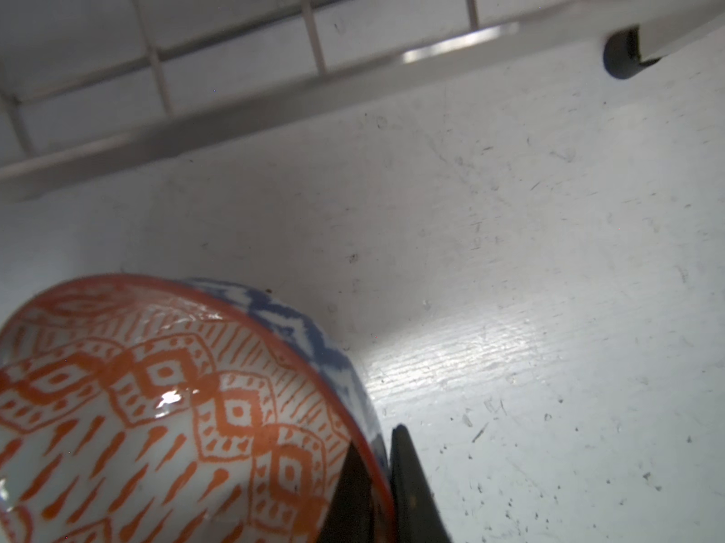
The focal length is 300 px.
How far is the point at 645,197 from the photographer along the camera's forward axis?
11.6cm

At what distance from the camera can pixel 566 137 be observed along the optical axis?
0.113 metres

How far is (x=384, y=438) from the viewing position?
0.141 meters

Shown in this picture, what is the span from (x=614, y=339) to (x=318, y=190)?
5.54 inches

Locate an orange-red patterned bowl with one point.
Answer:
(158, 413)

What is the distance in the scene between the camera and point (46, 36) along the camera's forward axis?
0.366ft

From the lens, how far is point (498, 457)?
14.2 centimetres

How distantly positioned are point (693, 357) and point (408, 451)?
14.5 centimetres

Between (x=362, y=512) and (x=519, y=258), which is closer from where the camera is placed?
(x=362, y=512)

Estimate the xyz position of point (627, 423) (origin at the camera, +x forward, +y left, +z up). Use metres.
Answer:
(0.137, -0.124, -0.067)

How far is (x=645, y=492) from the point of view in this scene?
14.4 cm

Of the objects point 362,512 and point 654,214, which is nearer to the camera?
point 362,512

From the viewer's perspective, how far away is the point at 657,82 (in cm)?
10.7

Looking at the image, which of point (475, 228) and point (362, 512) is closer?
point (362, 512)

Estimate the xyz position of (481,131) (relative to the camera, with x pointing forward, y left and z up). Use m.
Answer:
(0.113, -0.046, 0.050)

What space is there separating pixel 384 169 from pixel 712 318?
156mm

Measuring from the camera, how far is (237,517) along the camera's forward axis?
0.114 meters
